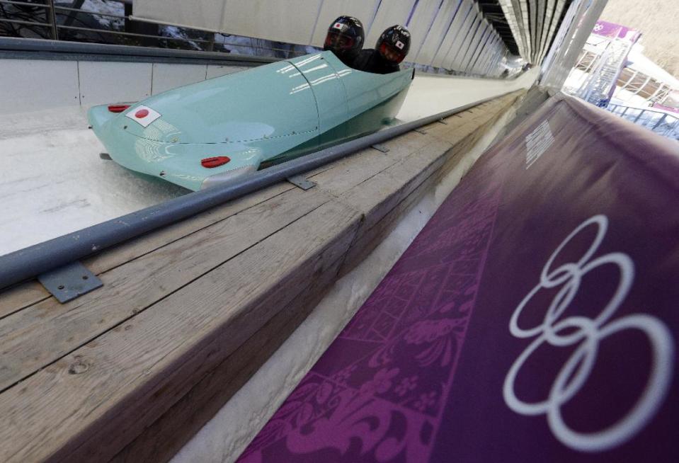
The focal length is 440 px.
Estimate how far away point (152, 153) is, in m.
1.75
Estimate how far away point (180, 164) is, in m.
1.72
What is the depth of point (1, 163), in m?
1.73
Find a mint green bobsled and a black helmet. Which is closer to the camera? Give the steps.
Mint green bobsled: at (249, 119), depth ≈ 196.2 cm
Black helmet: at (345, 38), depth ≈ 272.1 cm
Depths: 196.2 < 272.1
Closer to the camera: mint green bobsled
